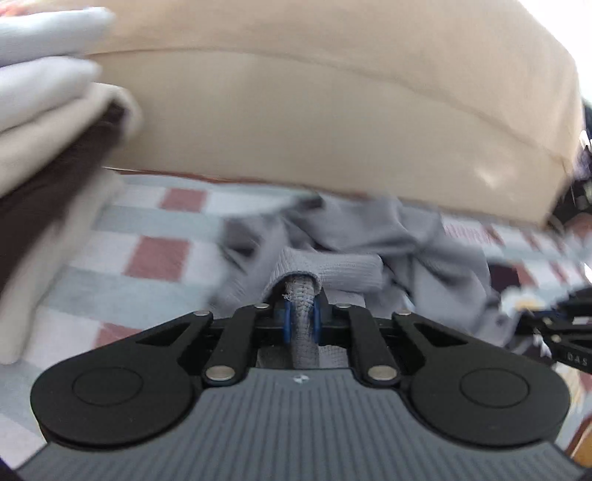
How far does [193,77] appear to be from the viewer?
36.4 centimetres

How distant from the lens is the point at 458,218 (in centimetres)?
52.9

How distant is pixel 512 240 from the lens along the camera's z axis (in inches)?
20.64

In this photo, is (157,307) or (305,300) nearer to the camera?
(305,300)

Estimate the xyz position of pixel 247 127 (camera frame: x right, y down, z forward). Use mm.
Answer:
(-89, -185, 425)

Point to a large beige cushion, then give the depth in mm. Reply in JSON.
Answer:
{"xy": [333, 111], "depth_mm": 422}

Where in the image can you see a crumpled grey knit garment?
(370, 237)

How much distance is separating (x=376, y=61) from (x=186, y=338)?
464mm

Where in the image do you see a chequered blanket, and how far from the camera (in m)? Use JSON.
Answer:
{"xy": [159, 255], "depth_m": 0.289}

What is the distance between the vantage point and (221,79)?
37.4 cm

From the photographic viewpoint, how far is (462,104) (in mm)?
414

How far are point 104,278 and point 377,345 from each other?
28.7cm

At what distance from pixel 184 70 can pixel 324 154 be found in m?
0.281

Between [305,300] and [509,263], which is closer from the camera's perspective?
[305,300]

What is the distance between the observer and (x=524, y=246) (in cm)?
52.1

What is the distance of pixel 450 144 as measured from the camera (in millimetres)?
465

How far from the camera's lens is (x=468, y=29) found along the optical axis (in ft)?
1.058

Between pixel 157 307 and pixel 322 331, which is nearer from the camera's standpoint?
pixel 322 331

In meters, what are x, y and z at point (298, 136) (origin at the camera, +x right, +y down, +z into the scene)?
(-0.006, -0.173, 0.443)

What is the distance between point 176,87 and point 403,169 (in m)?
0.430
